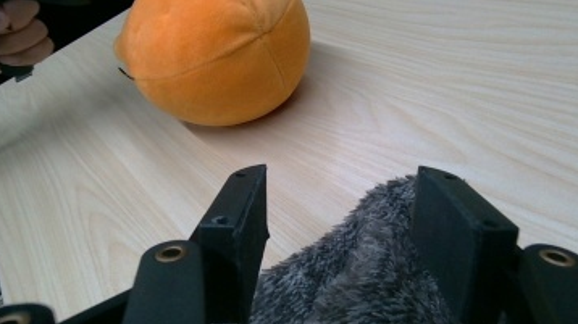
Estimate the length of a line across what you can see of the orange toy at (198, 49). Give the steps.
Physical size: about 13.5 cm
Opposite edges: (115, 49), (309, 49)
Size in the image = 309 - 115 = 194 px
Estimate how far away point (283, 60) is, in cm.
22.4
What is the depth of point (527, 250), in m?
0.067
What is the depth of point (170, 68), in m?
0.214
